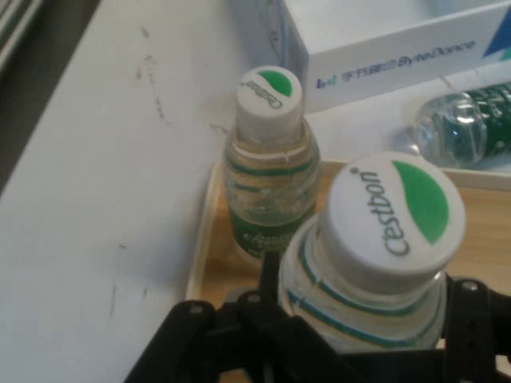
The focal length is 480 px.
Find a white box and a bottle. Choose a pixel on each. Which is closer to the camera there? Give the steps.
White box: pixel (350, 49), depth ≈ 39.9 cm
Bottle: pixel (272, 163), depth ≈ 25.0 cm
Compare the depths: 25.0 < 39.9
Closer: bottle
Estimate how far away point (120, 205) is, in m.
0.415
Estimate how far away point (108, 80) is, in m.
0.481
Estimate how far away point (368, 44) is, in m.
0.400
